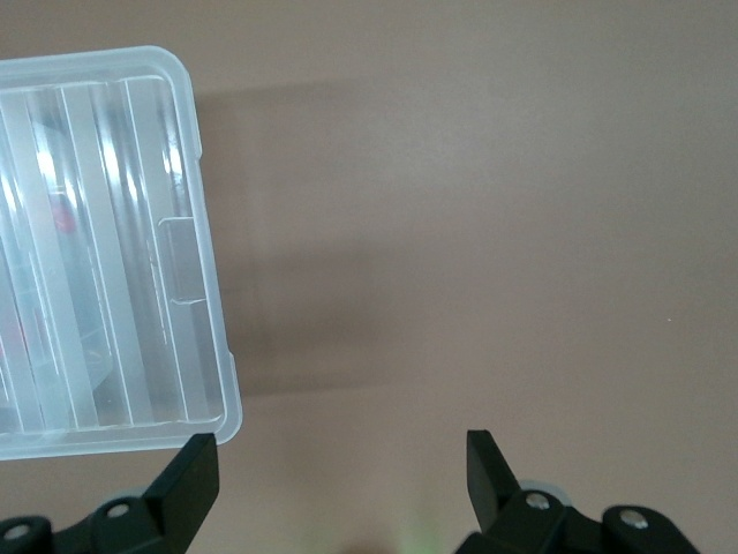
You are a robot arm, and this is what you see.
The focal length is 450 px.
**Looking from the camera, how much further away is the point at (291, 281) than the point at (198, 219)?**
~20.3 centimeters.

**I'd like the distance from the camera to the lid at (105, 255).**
~48.5 centimeters.

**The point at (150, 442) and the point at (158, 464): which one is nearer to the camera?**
The point at (150, 442).

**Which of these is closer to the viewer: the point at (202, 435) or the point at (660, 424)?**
The point at (202, 435).

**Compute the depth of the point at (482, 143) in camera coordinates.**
~57.9 centimeters.

